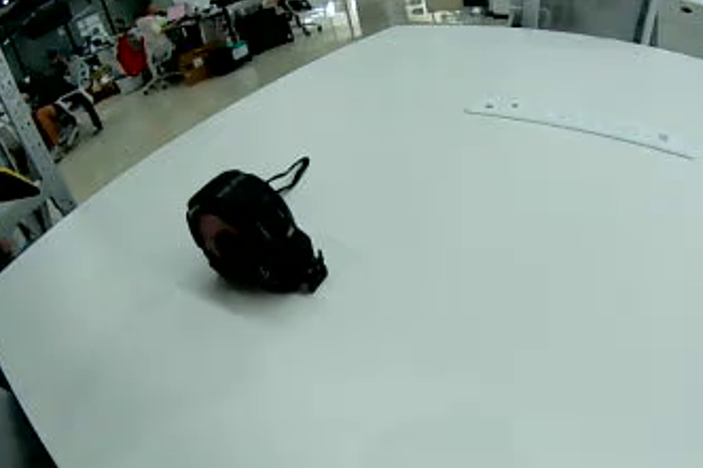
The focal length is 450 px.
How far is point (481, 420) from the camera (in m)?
0.227
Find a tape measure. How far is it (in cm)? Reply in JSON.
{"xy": [253, 229], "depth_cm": 30.4}
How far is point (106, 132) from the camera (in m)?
3.727
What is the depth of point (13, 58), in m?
4.177
